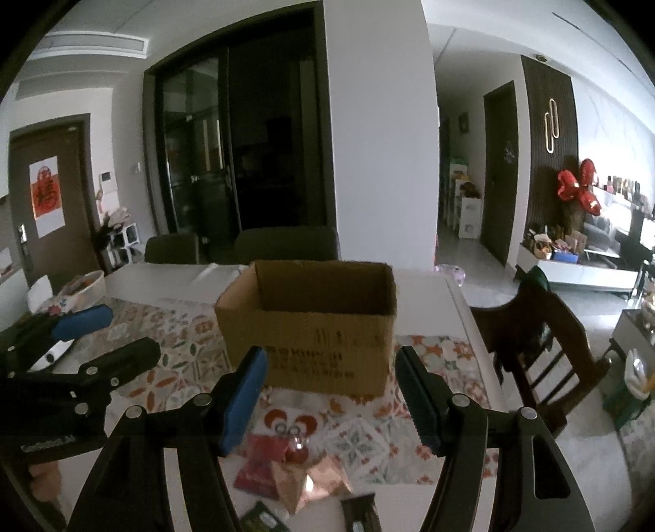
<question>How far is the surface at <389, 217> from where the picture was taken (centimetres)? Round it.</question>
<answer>Roughly 138 cm.</answer>
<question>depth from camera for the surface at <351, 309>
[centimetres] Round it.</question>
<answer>Roughly 43 cm.</answer>
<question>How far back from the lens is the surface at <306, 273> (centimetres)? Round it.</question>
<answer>Roughly 41 cm.</answer>
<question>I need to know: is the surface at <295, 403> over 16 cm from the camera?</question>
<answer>Yep.</answer>
